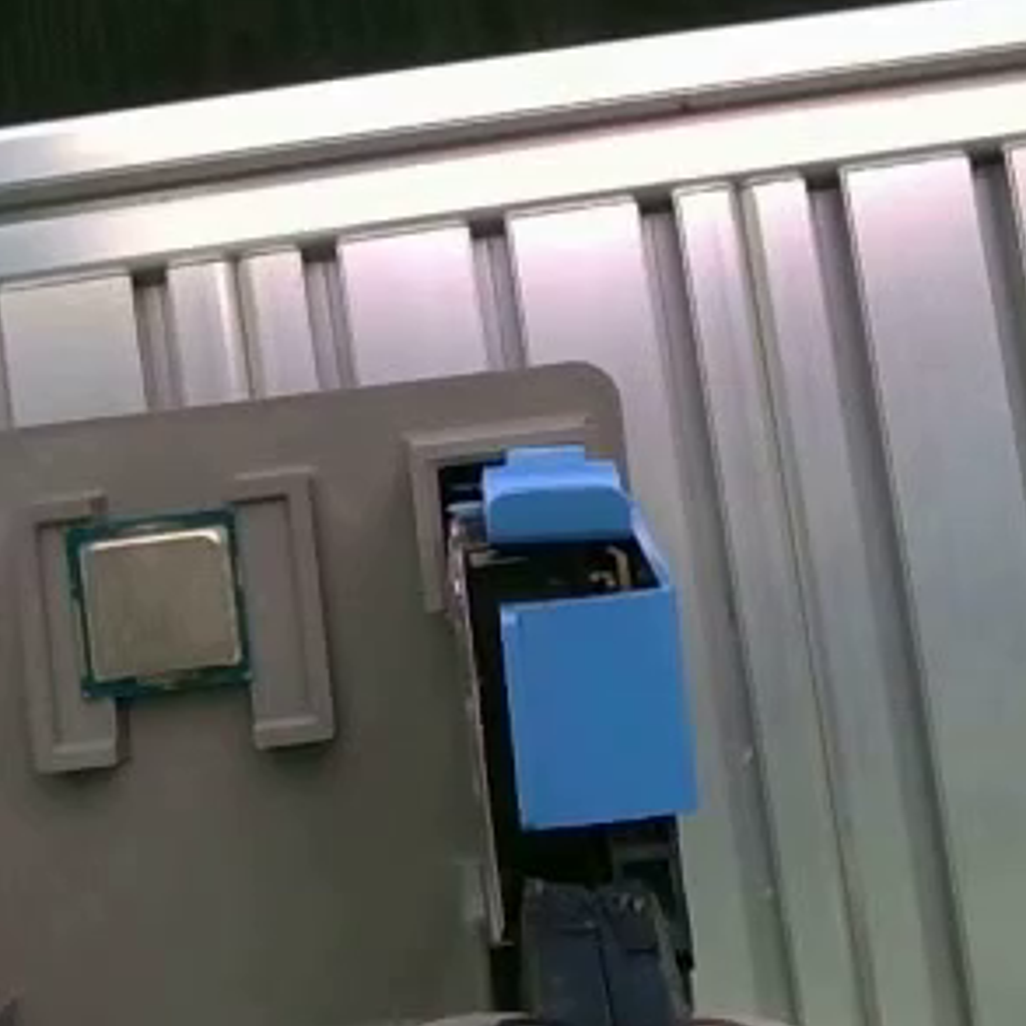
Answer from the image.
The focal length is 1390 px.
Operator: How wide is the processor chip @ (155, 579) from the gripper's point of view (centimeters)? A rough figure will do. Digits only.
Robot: 3
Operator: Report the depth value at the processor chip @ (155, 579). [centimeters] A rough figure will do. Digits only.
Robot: 30
